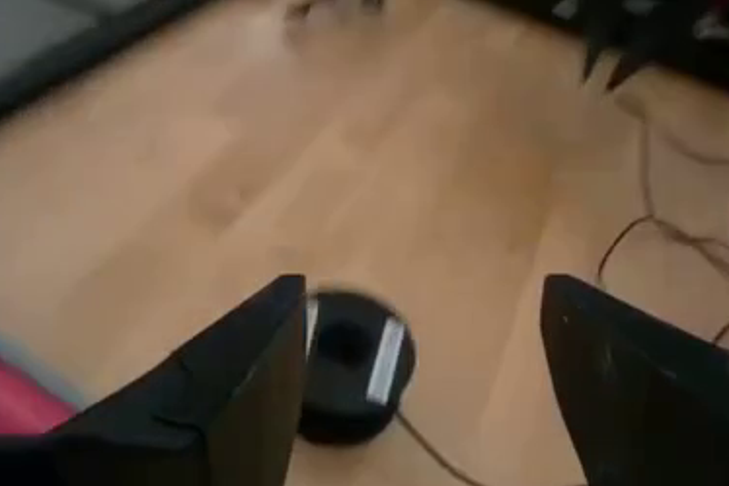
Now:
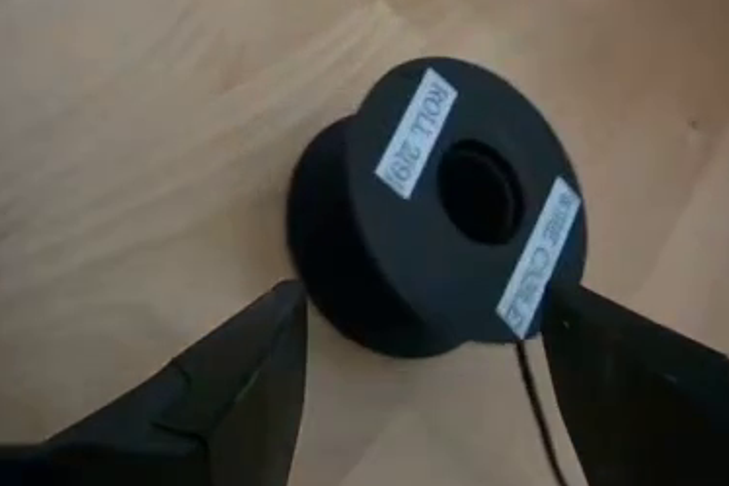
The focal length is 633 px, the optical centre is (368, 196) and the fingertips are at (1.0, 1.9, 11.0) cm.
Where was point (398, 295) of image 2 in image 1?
[313, 404]
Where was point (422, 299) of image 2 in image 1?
[333, 401]
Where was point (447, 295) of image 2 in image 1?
[343, 395]
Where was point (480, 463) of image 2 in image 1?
out of view
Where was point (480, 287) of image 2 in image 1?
[355, 387]
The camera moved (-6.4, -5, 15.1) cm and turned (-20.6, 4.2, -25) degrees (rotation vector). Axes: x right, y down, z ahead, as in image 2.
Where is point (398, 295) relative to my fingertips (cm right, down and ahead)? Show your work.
In image 1: (313, 404)
Lens distortion: small
With the camera's turn undone = (313, 404) rotated by (20.6, -4.2, 25) degrees = (238, 126)
Parallax in y = 126 - 295 = -169 px
Pixels from centre = 126 - 196 = -70 px
Depth = (focal length · move down - pixels from centre · move ahead) / parallax = (633 · (-5) - (-70) · 15.1) / (-169) = (-3165 - (-1057)) / (-169) = -2108 / (-169) = 12.5 cm
Right of the camera = (x - centre x) · depth / focal length = (398 - 368) · 12.5 / 633 = 0.6 cm
Down from the camera = (y - centre y) · depth / focal length = (295 - 196) · 12.5 / 633 = 2.0 cm
From the fingertips = (right, down, depth) - fingertips = (0.6, 2.0, 12.5) - (1.0, 1.9, 11.0) = (-0.4, 0.1, 1.5) cm
Between the fingers? maybe
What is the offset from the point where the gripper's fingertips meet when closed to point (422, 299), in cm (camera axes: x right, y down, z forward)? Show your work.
In image 1: (333, 401)
Lens distortion: small
With the camera's turn undone = (333, 401) rotated by (20.6, -4.2, 25) degrees = (257, 132)
Parallax in y = 132 - 299 = -167 px
Pixels from centre = 132 - 196 = -64 px
Depth = (focal length · move down - pixels from centre · move ahead) / parallax = (633 · (-5) - (-64) · 15.1) / (-167) = (-3165 - (-966.4)) / (-167) = -2198.6 / (-167) = 13.2 cm
Right of the camera = (x - centre x) · depth / focal length = (422 - 368) · 13.2 / 633 = 1.1 cm
Down from the camera = (y - centre y) · depth / focal length = (299 - 196) · 13.2 / 633 = 2.1 cm
From the fingertips = (right, down, depth) - fingertips = (1.1, 2.1, 13.2) - (1.0, 1.9, 11.0) = (0.1, 0.2, 2.2) cm
Between the fingers? no
